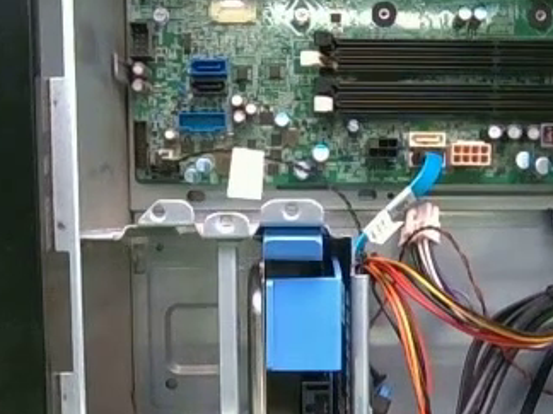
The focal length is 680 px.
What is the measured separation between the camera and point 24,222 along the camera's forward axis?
0.575 ft

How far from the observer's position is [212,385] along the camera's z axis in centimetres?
34.6

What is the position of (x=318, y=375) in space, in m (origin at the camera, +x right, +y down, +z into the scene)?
(0.012, 0.049, 0.192)

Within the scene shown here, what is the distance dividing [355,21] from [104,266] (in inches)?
6.51

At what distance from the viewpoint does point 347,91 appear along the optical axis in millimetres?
325

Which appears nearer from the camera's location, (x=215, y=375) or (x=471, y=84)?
(x=471, y=84)

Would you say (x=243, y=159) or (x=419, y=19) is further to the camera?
(x=419, y=19)

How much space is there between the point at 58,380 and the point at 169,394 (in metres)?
0.174

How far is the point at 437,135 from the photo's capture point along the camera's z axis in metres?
0.322

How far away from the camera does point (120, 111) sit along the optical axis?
323 millimetres

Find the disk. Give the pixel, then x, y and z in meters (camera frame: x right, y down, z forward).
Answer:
[302, 321], at (0.008, 0.032, 0.189)

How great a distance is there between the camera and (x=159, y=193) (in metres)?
0.340

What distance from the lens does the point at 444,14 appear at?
33.1 cm

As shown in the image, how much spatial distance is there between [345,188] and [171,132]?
8.8 centimetres

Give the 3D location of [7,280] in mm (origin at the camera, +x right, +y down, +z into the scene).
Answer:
(-68, 19, 175)

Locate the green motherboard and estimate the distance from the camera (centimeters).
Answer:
(401, 5), 33.2 centimeters

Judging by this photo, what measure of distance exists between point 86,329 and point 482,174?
215 millimetres

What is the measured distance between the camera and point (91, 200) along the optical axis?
0.919ft

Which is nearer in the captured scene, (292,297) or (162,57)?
(292,297)
